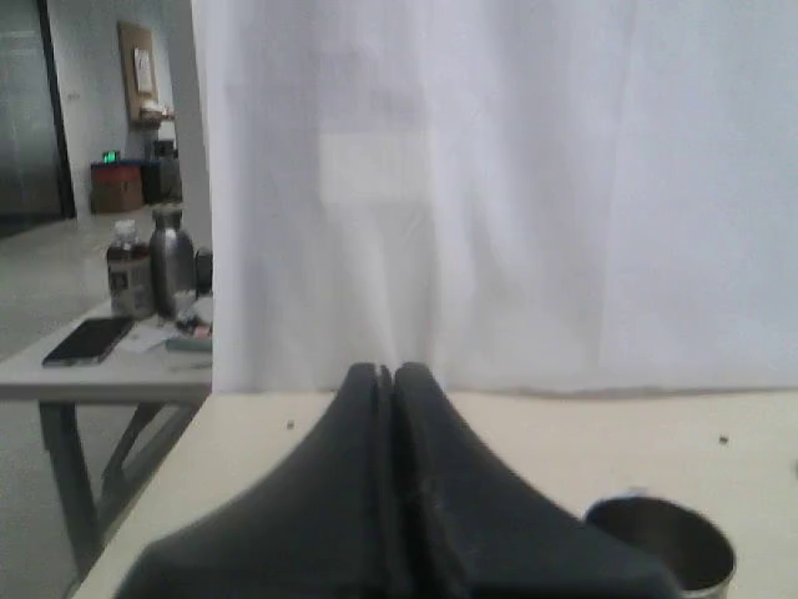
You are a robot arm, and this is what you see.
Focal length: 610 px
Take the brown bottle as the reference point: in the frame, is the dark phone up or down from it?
down
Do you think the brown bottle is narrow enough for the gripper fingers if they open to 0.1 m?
yes
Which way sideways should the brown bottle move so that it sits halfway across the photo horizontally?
right
